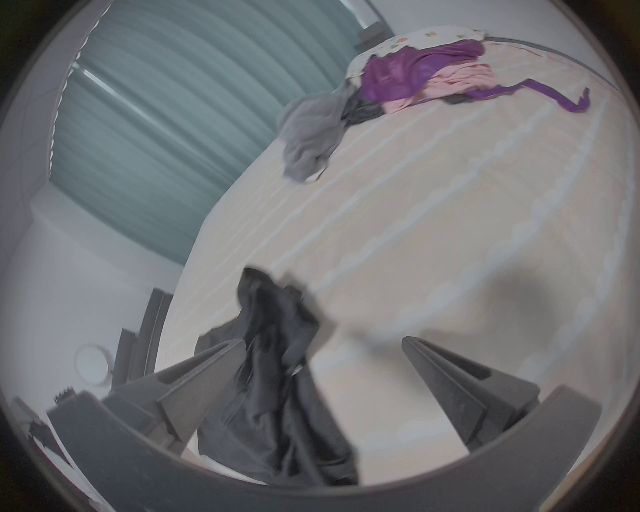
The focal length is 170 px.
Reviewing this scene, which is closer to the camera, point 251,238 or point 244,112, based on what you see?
point 251,238

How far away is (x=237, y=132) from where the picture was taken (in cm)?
111.8

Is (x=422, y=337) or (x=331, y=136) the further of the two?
(x=331, y=136)

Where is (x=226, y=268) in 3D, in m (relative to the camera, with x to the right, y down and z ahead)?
(-0.224, 0.030, 0.385)

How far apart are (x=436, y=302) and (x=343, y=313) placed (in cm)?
7.9

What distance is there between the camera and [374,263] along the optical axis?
0.511ft

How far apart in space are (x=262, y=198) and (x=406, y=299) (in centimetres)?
44.7

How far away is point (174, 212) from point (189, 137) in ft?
2.807

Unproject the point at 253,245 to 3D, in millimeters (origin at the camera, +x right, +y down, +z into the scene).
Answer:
(-135, -21, 340)

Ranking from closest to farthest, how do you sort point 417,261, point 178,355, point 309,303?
point 417,261 → point 309,303 → point 178,355

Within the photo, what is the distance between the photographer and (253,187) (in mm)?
610

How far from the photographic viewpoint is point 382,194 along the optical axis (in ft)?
0.609

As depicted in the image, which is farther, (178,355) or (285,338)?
(178,355)

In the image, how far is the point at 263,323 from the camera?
16.9cm

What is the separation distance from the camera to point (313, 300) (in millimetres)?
180

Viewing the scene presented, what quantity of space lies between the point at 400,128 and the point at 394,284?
0.254 meters

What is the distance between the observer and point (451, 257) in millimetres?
113

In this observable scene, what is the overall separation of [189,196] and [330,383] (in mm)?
1962

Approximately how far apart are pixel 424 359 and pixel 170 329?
0.916 metres

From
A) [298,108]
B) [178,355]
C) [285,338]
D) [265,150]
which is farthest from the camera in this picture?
[265,150]

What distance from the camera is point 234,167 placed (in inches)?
52.37

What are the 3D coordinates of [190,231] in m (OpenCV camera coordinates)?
(-1.521, -0.289, 1.739)

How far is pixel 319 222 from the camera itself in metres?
0.235
